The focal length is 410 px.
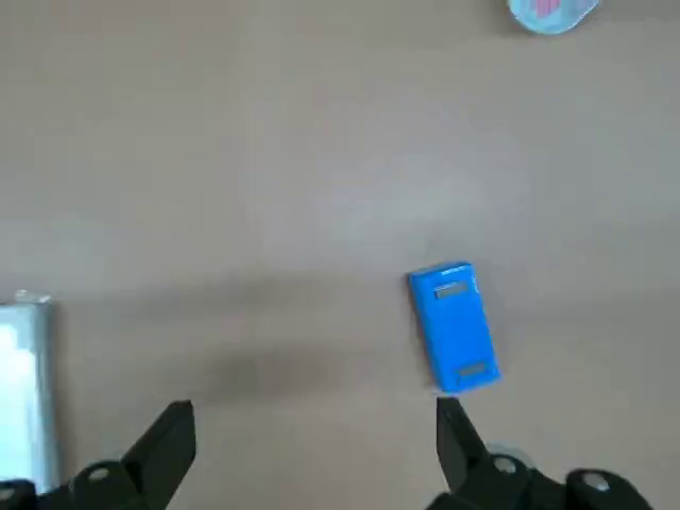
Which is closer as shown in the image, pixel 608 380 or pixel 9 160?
pixel 9 160

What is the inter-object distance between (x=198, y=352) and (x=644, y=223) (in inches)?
17.99

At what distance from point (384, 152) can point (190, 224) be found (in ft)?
0.645

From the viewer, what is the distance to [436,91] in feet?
1.295

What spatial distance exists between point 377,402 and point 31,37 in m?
0.472

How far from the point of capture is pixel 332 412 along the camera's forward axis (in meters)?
0.400

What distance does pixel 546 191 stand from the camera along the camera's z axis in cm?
40.2

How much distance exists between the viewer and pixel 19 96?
0.380m

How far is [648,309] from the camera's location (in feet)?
1.344

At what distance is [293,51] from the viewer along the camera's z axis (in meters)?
0.388

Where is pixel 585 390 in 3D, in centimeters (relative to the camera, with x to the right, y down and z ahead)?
(24.5, 13.4, 41.0)

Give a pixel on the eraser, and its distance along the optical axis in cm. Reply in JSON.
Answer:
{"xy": [454, 326], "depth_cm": 36.2}

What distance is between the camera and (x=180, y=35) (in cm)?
38.3

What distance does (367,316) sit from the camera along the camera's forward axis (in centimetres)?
39.8

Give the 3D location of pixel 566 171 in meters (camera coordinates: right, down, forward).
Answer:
(0.222, -0.084, 0.402)

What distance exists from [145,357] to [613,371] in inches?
18.20
